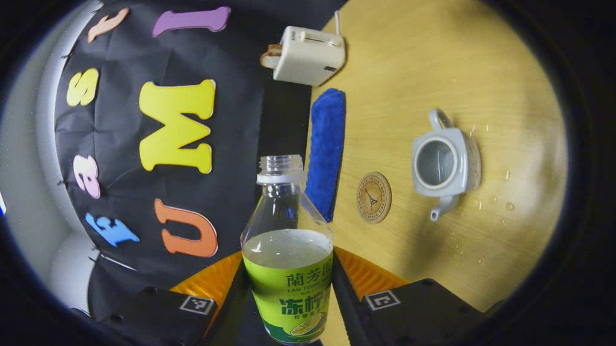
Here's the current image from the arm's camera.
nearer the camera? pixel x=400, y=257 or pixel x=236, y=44 pixel x=400, y=257
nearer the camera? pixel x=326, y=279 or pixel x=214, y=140 pixel x=326, y=279
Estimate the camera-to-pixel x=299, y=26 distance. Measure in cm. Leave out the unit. 40.6
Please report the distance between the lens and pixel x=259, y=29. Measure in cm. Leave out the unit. 42.3
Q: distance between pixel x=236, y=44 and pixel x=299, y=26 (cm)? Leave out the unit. 20.5
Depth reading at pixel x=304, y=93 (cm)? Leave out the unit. 55.7
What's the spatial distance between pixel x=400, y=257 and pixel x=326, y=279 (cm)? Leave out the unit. 19.1
